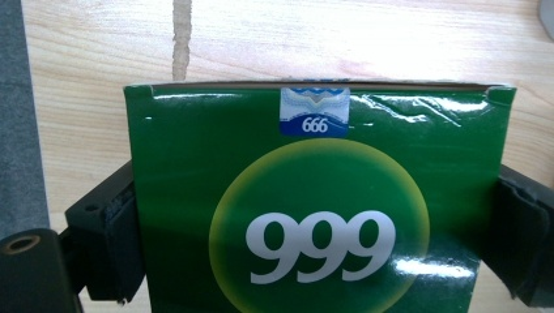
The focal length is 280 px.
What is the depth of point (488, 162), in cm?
7.0
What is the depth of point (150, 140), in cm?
6.5
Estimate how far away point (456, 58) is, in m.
0.17
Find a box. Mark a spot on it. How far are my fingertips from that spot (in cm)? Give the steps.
Where the fingertips would meet: at (301, 175), depth: about 11.4 cm
Box: at (320, 209), depth: about 7.0 cm
Ahead = object depth - fingertip depth = 7.0 - 11.4 = -4.4 cm
Right of the fingertips: about 0.1 cm
Down from the fingertips: about 0.6 cm
Distance = sqrt(ahead^2 + right^2 + down^2) = sqrt((-4.4)^2 + 0.1^2 + 0.6^2) = 4.4 cm
